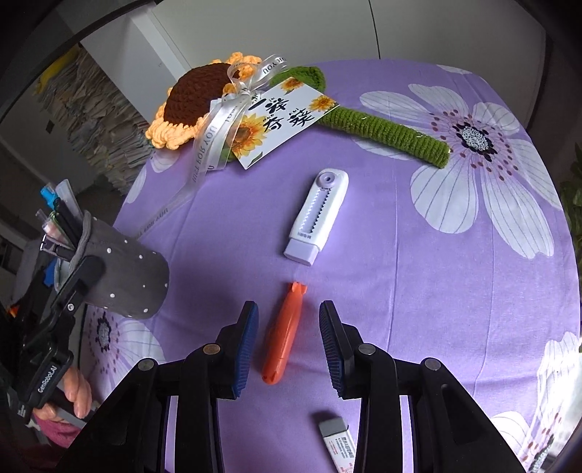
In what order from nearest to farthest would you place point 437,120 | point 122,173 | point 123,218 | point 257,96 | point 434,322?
point 434,322
point 437,120
point 257,96
point 123,218
point 122,173

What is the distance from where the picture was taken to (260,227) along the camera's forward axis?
0.182 m

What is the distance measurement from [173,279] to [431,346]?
0.706 feet

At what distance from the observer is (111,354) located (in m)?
0.183

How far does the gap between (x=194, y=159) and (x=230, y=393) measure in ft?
0.715

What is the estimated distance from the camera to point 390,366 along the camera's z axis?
0.066 meters

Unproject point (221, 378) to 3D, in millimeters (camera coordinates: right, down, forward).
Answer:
(-24, 46, 67)

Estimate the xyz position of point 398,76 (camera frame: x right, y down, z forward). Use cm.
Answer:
(15.8, -24.8, 22.2)

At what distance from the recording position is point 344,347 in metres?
0.079

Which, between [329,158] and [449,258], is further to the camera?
[329,158]

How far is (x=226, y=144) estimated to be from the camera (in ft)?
0.653

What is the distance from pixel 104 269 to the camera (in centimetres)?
12.5

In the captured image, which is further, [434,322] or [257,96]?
[257,96]

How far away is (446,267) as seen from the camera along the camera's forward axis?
0.125m

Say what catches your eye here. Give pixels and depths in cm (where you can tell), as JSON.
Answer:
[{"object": "orange utility knife", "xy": [284, 335], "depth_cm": 13.2}, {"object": "purple floral tablecloth", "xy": [418, 255], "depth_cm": 13.5}, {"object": "crocheted sunflower", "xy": [193, 98], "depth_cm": 22.8}, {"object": "white correction tape", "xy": [320, 215], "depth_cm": 15.3}, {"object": "white eraser", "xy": [337, 440]}]

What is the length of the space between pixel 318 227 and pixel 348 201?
3.9 cm

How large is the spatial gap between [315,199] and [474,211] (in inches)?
5.14

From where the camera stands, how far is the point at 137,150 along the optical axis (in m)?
0.882
